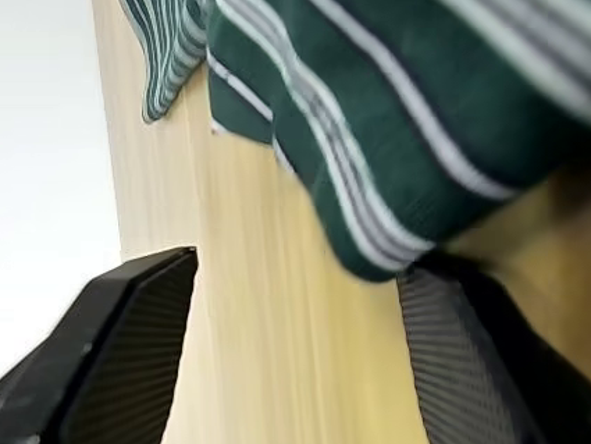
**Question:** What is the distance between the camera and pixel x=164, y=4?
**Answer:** 25.4 centimeters, roughly.

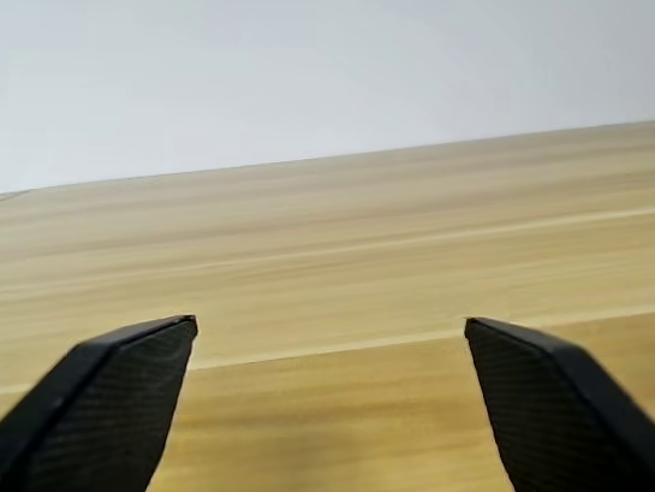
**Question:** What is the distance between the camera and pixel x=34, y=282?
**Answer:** 29.0 centimeters, roughly.

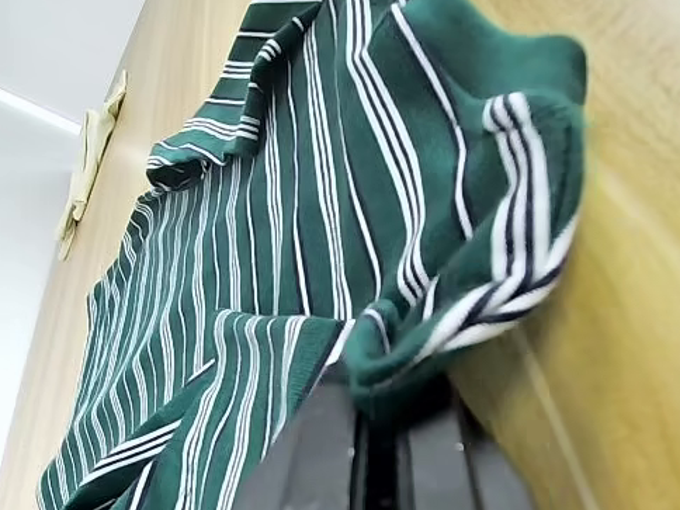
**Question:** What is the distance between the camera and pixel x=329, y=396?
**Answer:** 6.9 centimeters, roughly.

